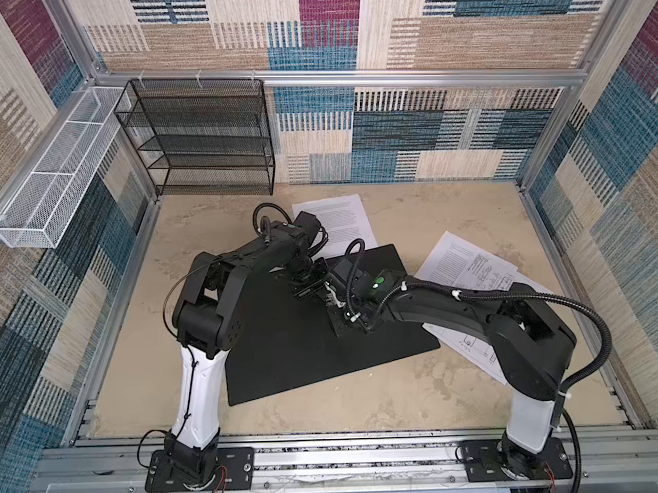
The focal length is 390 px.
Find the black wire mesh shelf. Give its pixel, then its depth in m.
(193, 137), 1.126 m
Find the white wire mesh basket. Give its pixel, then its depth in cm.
(43, 211), 72.0 cm
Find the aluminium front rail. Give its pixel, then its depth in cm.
(607, 465), 75.2 cm
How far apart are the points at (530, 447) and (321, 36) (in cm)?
90.9
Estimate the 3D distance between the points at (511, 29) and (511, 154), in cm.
40.3
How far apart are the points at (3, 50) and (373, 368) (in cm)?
95.2
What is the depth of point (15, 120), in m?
0.724
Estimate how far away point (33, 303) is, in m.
0.762
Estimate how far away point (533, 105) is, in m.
1.067
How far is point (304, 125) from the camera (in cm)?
110.8
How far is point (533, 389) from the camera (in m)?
0.501
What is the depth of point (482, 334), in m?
0.521
